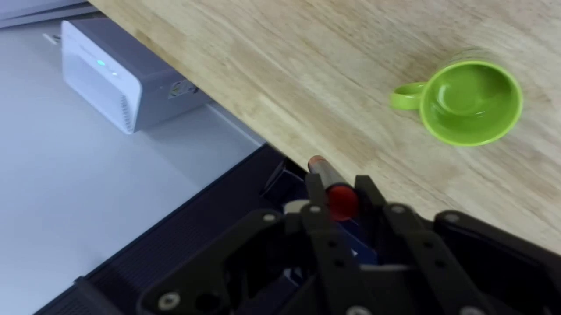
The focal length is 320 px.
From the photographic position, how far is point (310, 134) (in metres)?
0.518

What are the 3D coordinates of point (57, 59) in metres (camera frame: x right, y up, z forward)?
(-0.851, 0.381, 1.219)

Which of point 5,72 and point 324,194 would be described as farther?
point 5,72

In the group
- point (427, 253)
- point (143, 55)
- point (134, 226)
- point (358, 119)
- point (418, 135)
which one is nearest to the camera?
point (427, 253)

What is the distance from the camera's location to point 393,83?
1.392 feet

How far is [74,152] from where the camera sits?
100.8cm

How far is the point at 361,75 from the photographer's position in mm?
439

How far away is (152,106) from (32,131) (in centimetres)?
36.4

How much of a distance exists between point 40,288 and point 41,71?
79.3cm

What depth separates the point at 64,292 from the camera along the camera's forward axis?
30.60 inches

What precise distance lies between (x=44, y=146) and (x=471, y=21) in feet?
3.710

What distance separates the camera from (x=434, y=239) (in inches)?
3.95

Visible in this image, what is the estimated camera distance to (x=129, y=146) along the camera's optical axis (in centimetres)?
109.5

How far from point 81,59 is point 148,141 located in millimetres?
324

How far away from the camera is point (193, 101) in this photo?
4.157ft

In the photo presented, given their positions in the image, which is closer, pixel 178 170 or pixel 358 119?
pixel 358 119

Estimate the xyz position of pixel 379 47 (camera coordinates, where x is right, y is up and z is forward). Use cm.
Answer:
(12.5, 14.4, 41.3)

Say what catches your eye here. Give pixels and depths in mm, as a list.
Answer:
- mug (470, 101): 382 mm
- marker (343, 202): 153 mm
